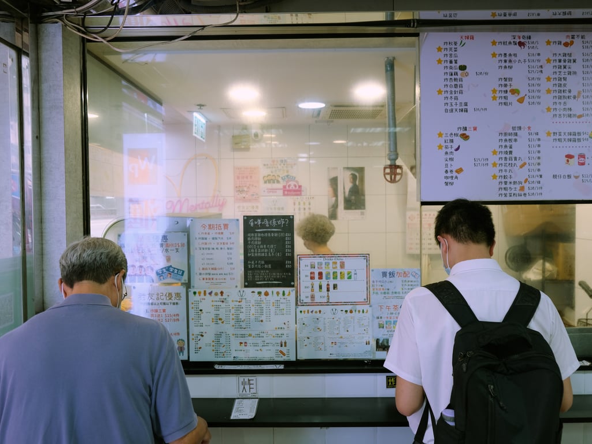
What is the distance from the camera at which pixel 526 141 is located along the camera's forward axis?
1.89 metres

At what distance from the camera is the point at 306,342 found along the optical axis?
2.06m

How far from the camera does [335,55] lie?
209cm

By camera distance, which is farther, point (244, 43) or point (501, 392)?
point (244, 43)

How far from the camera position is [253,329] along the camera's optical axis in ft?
6.79

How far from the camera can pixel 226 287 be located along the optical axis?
208 cm

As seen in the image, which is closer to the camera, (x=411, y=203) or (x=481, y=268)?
(x=481, y=268)

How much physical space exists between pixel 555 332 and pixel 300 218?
1.19 meters

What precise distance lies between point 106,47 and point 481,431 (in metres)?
2.30

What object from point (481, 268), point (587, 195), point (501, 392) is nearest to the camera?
point (501, 392)

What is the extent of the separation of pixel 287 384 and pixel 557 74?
199 cm

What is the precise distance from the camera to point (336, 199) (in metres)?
2.08

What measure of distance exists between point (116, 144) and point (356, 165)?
1280 mm

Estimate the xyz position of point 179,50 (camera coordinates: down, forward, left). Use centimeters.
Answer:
(-89, 207, 61)

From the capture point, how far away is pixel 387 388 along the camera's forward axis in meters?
1.99

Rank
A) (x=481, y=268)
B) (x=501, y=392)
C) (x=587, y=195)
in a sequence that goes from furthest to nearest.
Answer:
(x=587, y=195) > (x=481, y=268) > (x=501, y=392)

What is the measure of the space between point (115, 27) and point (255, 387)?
6.11 feet

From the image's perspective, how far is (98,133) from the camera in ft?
6.76

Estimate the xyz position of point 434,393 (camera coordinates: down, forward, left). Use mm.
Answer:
(550, 1277, -444)

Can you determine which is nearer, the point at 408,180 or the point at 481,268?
the point at 481,268

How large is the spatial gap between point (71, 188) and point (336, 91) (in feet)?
4.62

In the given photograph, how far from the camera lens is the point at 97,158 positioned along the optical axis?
6.70ft

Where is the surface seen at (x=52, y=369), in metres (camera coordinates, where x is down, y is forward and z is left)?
(0.40, 1.07, 0.66)
